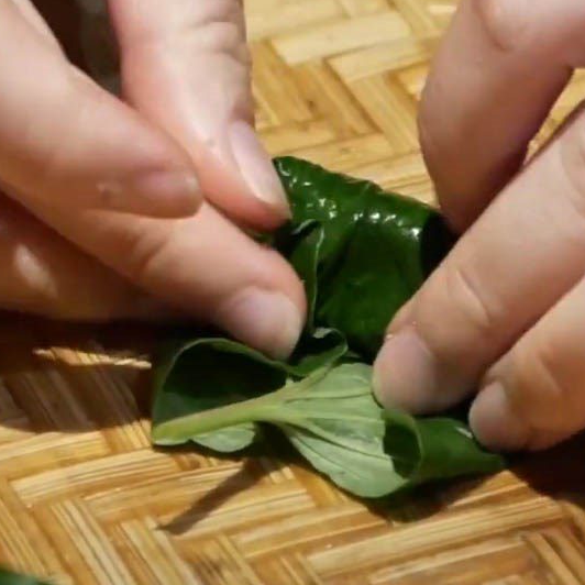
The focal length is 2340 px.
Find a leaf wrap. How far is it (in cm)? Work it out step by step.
Position in the image: (327, 365)
Edges: (287, 454), (376, 187)
Size in the image = sqrt((376 - 287)^2 + (454 - 187)^2) = 281 px
Real size ≈ 3.8 cm
Depth = focal length * real size / size in the image = 2340 * 3.8 / 281 = 31.6 cm
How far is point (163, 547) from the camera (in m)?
0.291
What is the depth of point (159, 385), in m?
0.309
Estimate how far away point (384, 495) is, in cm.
30.0
